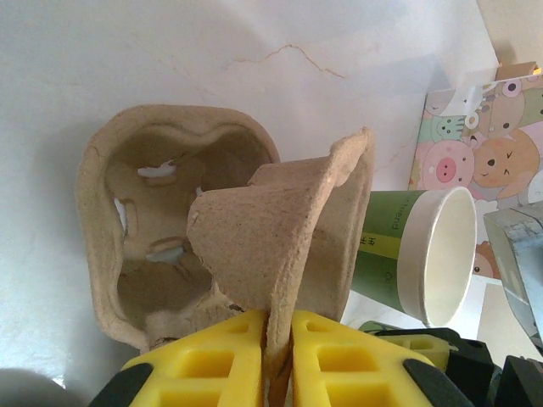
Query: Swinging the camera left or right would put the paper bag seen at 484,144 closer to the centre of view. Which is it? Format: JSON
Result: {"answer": "right"}
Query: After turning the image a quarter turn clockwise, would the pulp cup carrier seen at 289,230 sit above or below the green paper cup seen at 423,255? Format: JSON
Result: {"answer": "above"}
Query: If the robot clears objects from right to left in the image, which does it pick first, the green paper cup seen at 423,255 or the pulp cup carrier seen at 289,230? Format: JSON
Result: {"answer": "the green paper cup"}
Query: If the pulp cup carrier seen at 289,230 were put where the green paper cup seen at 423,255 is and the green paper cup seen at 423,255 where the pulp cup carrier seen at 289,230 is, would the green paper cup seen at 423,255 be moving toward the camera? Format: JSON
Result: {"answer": "yes"}
